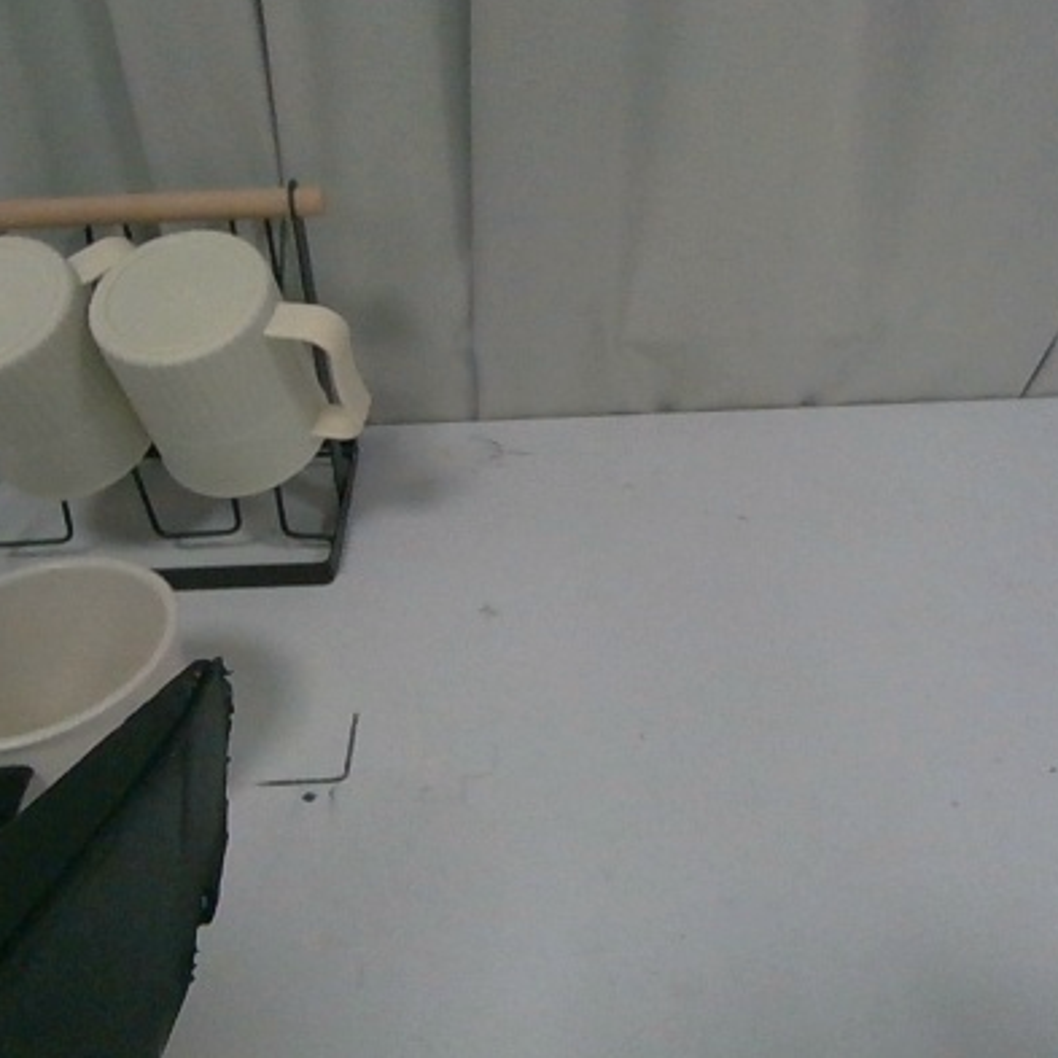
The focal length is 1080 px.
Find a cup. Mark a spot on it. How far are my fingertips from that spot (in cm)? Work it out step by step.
Where the fingertips would meet: at (621, 665), depth ≈ 10.0 cm
Cup: at (203, 345), depth ≈ 41.9 cm
Forward = object depth - fingertip depth = 41.9 - 10.0 = 31.9 cm
Right of the fingertips ≈ -13.8 cm
Down from the fingertips ≈ -5.3 cm
Straight-line distance = √(forward² + right² + down²) = √(31.9² + (-13.8)² + (-5.3)²) = 35.2 cm
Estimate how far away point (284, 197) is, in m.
0.487
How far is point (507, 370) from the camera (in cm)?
62.5
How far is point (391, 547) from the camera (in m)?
0.547
